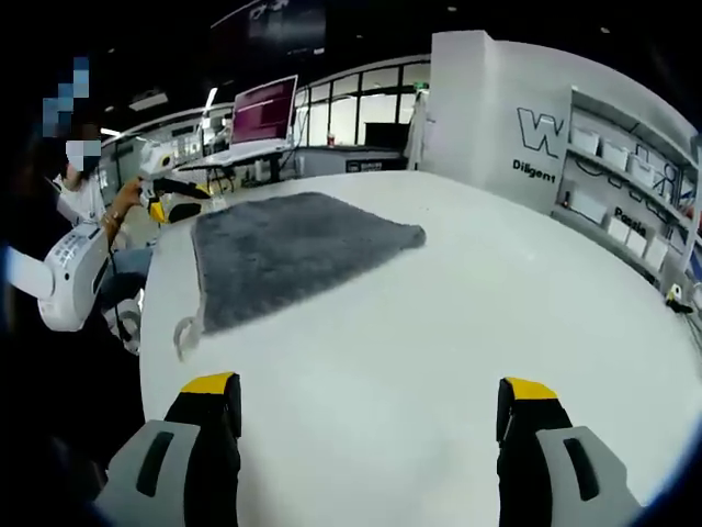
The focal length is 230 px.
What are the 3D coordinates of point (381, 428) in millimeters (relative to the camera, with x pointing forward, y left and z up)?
(135, -12, -107)

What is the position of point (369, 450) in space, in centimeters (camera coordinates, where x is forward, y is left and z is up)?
(12.0, -0.4, -11.7)

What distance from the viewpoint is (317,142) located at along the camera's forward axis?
5047mm

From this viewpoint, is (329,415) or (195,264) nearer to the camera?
(329,415)

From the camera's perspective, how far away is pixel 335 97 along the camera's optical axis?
13.410 ft

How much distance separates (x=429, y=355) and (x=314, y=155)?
2.742 metres

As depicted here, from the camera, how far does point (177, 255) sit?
305mm

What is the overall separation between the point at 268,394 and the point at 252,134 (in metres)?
0.836

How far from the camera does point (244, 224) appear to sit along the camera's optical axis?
1.187 feet

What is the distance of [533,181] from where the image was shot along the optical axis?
187.1 centimetres

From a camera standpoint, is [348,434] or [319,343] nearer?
[348,434]

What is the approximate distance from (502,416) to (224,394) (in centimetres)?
11.9

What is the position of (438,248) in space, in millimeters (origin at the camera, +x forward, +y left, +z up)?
(368, -123, 41)

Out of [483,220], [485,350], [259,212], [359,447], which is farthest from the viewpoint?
[483,220]

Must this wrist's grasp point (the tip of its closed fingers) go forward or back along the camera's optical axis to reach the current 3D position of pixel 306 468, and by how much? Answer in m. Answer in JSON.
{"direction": "back", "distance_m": 0.022}

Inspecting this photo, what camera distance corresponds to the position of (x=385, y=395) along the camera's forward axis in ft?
0.517

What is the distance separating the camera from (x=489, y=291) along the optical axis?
276mm

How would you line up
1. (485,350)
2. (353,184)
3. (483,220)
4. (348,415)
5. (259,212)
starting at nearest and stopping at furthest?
(348,415)
(485,350)
(259,212)
(483,220)
(353,184)

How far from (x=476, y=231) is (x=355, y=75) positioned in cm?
499.0

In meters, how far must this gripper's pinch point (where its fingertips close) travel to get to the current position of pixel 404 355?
0.070

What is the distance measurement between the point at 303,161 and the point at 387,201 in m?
2.454

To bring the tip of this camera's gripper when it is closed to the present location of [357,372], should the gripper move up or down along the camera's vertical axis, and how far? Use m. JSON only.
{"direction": "down", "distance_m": 0.024}

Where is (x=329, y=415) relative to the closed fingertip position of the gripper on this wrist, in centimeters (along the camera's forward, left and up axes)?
(1.3, 3.5, -4.5)

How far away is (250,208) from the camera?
433 millimetres

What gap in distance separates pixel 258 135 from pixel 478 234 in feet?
2.465

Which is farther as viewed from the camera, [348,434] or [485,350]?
[485,350]

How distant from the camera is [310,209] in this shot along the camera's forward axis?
0.453 m
